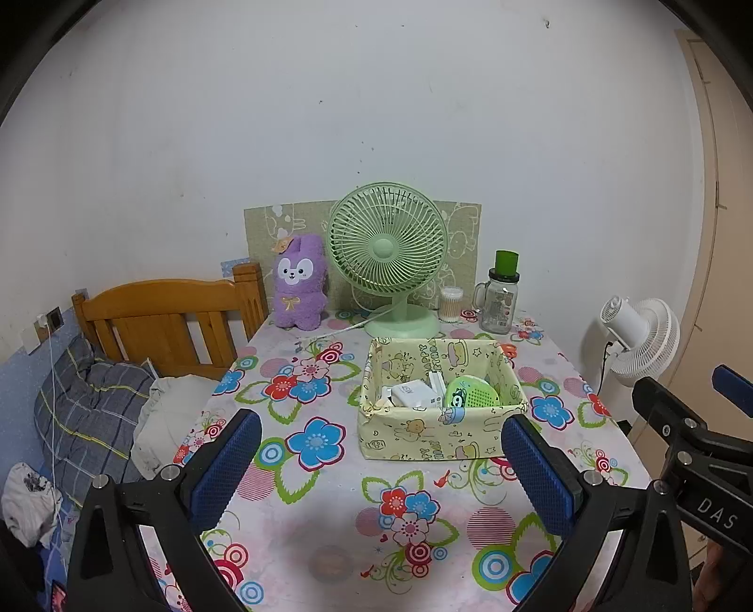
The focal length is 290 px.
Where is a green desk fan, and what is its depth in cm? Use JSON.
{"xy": [385, 234], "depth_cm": 46.9}
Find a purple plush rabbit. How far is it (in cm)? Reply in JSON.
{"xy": [299, 270], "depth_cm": 64.0}
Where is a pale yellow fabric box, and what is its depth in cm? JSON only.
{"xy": [404, 434], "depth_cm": 31.5}
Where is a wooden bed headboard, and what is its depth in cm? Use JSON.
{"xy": [147, 313], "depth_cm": 73.0}
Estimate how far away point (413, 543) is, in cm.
24.8
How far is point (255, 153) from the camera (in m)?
0.57
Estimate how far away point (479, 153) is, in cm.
58.0
